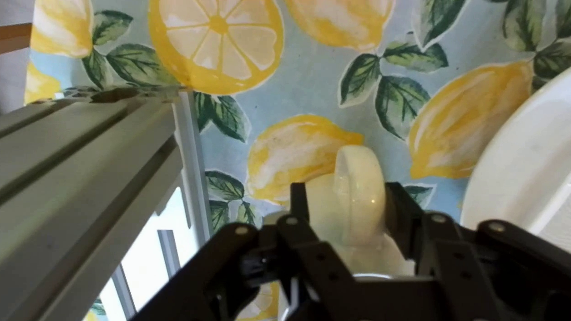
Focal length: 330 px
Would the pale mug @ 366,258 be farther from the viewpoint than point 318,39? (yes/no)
No
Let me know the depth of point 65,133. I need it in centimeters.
14.4cm.
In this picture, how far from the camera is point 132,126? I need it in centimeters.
The camera is 15.1cm from point 132,126.
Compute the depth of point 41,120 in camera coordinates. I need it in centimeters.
Somewhere near 15.9cm.
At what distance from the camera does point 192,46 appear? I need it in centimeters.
20.1cm, roughly.
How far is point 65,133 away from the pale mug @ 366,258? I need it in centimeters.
roughly 14.8cm
